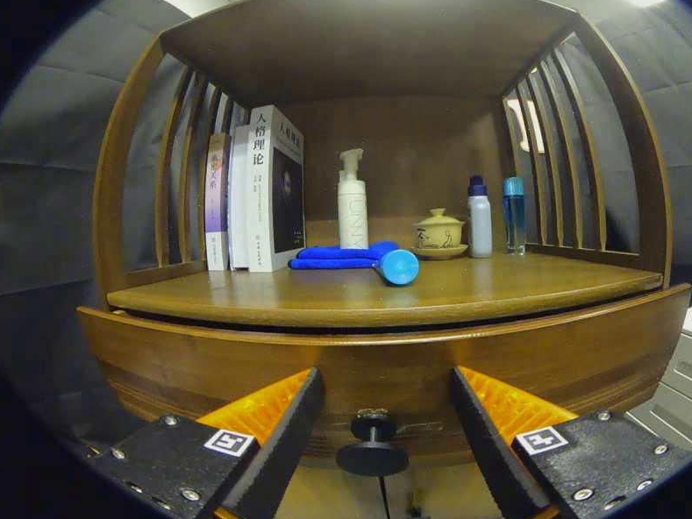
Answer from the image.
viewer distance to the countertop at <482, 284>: 21 cm.
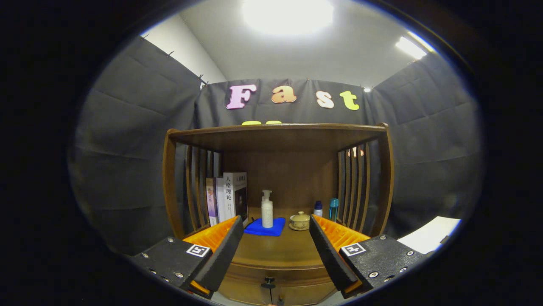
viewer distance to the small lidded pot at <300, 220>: 45 cm.
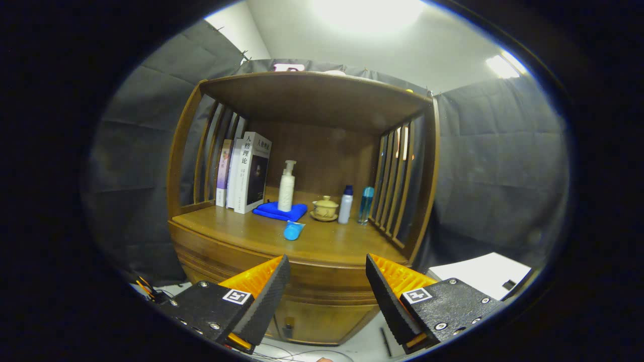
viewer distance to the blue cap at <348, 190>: 49 cm.
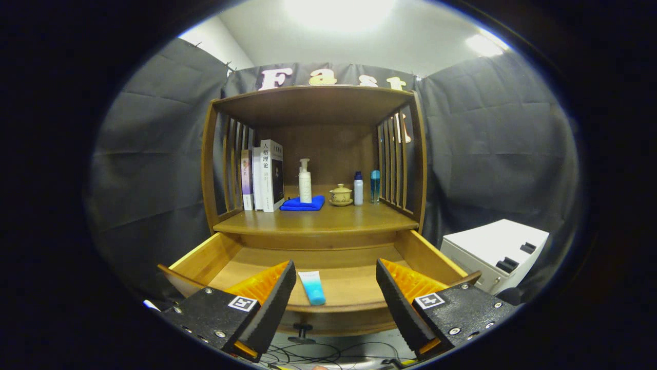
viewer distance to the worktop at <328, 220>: 44 cm.
